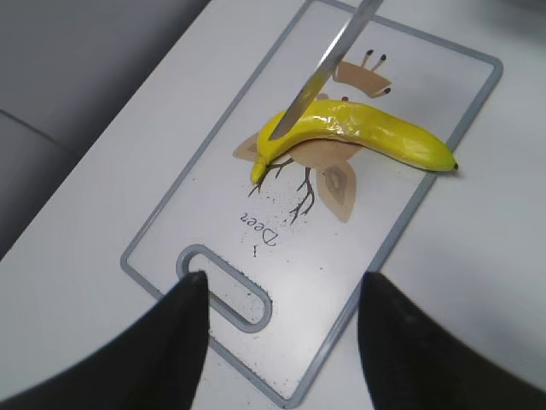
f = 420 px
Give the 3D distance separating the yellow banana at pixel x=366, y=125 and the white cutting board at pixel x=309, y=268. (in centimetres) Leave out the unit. 13.8
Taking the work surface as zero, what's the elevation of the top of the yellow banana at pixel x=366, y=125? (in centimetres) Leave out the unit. 4.1
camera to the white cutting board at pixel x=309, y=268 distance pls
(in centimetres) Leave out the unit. 38.0
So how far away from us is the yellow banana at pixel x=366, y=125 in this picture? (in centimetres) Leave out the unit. 37.2
